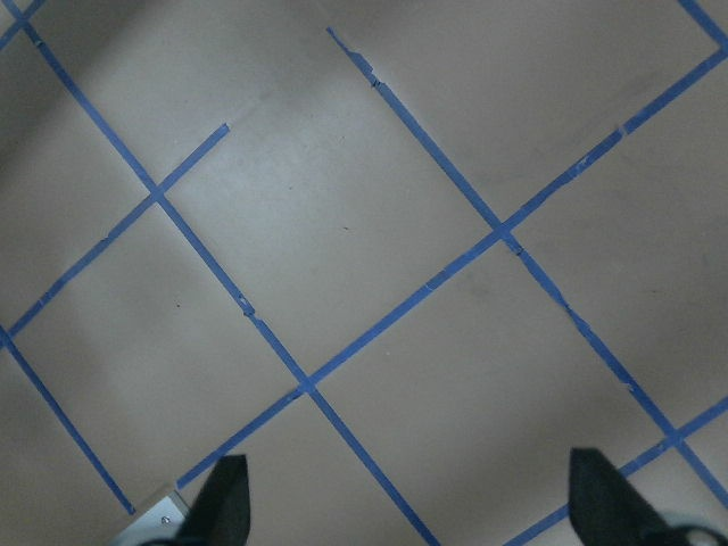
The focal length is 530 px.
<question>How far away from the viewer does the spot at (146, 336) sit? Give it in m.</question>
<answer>0.566 m.</answer>
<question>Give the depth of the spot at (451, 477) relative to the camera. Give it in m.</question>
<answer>0.513 m.</answer>
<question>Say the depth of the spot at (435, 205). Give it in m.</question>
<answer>0.492 m.</answer>
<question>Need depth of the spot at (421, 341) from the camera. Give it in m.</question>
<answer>0.507 m.</answer>
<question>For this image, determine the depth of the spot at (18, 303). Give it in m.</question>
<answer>0.595 m.</answer>
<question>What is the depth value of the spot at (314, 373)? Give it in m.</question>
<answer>0.532 m.</answer>
